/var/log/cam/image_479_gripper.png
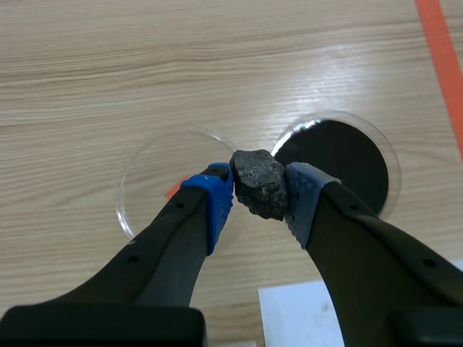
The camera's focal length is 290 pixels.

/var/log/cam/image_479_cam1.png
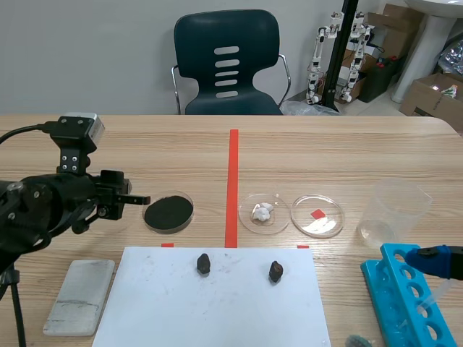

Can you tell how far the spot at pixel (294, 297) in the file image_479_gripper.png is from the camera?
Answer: About 18.2 centimeters
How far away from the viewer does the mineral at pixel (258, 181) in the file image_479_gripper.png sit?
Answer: About 13.8 centimeters
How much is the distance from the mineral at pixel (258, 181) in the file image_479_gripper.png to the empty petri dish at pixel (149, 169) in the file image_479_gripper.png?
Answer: About 9.6 centimeters
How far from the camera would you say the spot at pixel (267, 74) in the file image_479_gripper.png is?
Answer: About 21.9 centimeters
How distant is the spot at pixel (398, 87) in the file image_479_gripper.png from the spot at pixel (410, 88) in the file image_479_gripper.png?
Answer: About 1.0 centimeters
